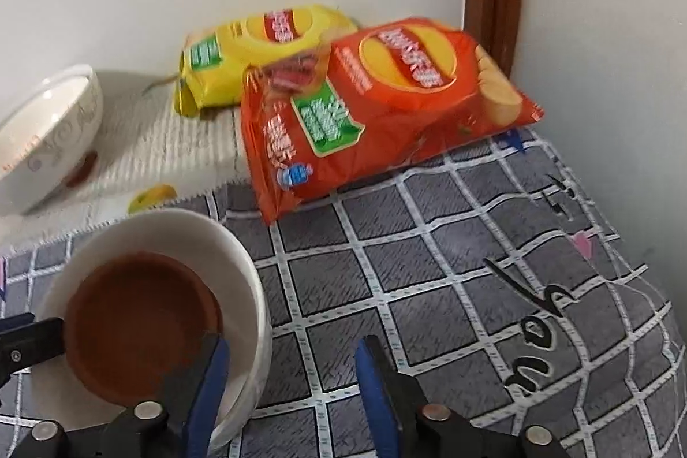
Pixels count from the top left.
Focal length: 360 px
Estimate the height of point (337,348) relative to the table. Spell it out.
Zero inches.
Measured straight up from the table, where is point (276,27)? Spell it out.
Two inches.
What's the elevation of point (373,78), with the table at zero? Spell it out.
Two inches.
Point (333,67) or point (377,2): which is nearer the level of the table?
Point (377,2).
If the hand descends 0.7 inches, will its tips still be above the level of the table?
Yes.
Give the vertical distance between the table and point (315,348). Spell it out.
Zero inches.
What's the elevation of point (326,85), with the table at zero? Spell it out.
Two inches.
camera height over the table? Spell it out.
Six inches.
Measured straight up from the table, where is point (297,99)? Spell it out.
Two inches.
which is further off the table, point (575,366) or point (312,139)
Point (312,139).
